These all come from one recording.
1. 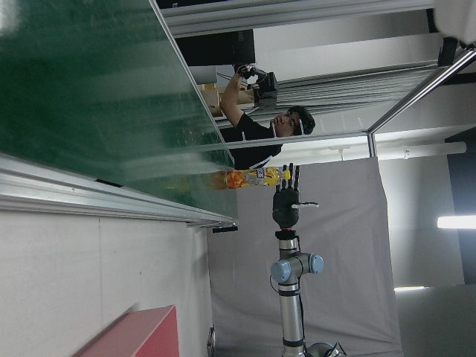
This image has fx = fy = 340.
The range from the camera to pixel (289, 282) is 1277 mm.
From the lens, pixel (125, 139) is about 314 mm away.
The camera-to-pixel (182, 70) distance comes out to 598 mm.
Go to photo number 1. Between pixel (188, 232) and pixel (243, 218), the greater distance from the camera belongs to pixel (243, 218).
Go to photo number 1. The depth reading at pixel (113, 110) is 290 mm.
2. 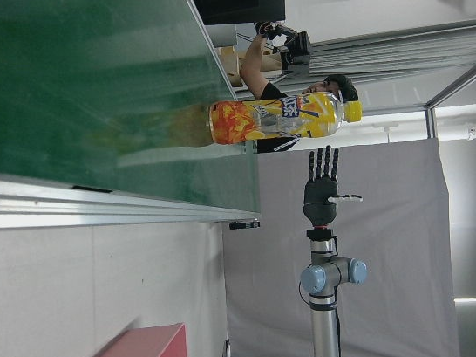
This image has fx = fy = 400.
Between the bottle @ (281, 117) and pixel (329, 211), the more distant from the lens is pixel (329, 211).
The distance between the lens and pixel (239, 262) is 1764 mm.
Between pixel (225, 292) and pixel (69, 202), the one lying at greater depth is pixel (225, 292).
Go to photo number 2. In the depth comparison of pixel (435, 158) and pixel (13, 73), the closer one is pixel (13, 73).
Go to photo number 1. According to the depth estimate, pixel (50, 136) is 200 mm from the camera.
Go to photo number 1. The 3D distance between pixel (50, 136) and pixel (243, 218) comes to 1631 mm.
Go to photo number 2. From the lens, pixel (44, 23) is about 178 mm away.
